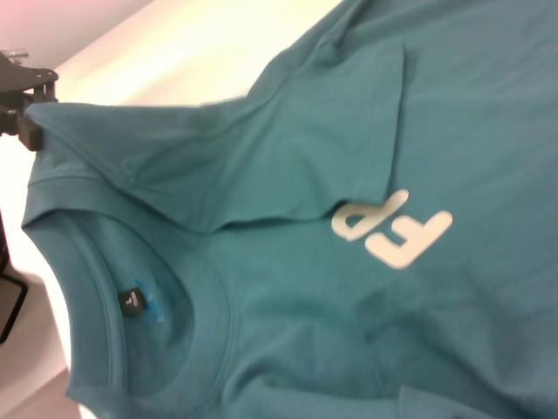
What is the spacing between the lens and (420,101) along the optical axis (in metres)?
0.419

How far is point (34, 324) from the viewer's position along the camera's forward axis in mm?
782

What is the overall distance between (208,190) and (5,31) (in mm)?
524

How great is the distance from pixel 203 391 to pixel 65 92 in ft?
1.786

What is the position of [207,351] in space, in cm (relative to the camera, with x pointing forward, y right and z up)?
(33.2, -4.8, -8.7)

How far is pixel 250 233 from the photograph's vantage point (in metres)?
0.398

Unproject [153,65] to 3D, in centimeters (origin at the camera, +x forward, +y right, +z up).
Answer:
(66.3, -16.3, 18.3)

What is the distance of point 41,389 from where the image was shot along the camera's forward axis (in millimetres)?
705

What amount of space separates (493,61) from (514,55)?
0.015 meters

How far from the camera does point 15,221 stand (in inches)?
21.23

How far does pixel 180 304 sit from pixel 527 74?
0.987 ft

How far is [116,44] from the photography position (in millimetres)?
767

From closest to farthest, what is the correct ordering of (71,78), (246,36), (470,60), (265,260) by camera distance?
(265,260) < (470,60) < (246,36) < (71,78)

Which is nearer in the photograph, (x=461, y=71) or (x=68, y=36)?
(x=461, y=71)

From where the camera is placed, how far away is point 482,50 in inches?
17.00

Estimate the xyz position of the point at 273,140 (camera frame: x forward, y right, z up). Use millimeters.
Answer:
(458, -10, 61)

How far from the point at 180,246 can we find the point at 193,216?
3.0cm

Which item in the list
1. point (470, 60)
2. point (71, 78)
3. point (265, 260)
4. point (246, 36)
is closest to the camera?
point (265, 260)

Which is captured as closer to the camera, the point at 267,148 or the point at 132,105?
the point at 267,148

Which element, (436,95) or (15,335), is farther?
(15,335)

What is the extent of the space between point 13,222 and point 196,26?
33.1cm

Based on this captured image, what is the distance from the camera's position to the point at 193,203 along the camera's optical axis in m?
0.427

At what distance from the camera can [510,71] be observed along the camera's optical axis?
40.4 cm
